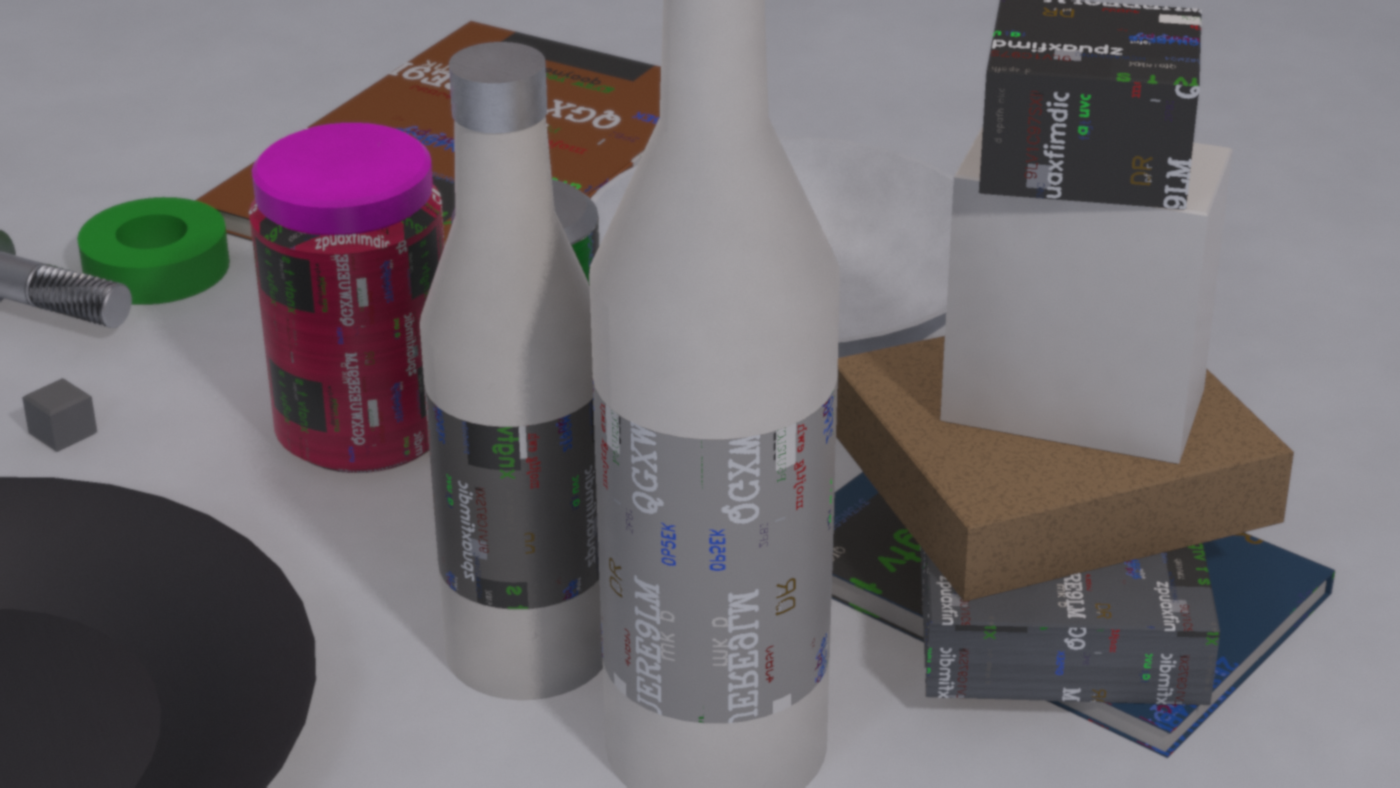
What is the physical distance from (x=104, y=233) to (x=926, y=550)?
1.463ft

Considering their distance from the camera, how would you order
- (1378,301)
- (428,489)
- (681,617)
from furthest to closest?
(1378,301) > (428,489) > (681,617)

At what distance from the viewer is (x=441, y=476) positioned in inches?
33.61

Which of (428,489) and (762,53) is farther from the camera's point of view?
(428,489)

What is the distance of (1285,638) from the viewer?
3.001 feet

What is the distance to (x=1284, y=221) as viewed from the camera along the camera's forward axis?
1178mm

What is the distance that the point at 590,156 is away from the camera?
3.972ft

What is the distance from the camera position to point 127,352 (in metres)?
1.087

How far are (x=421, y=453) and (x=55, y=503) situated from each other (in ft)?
0.470

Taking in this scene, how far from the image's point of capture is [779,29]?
4.461 feet

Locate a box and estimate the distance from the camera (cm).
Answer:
(1083, 313), 85.5 cm

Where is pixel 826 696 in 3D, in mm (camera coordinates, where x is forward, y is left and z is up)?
(848, -42, -101)

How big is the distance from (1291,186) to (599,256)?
54.5 centimetres

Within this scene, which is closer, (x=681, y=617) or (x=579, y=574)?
(x=681, y=617)

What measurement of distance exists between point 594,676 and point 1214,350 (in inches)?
13.26

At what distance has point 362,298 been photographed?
0.959 metres

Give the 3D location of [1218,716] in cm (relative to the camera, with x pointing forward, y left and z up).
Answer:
(88.0, -18.0, -11.2)

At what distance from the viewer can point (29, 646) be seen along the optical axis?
2.987 ft
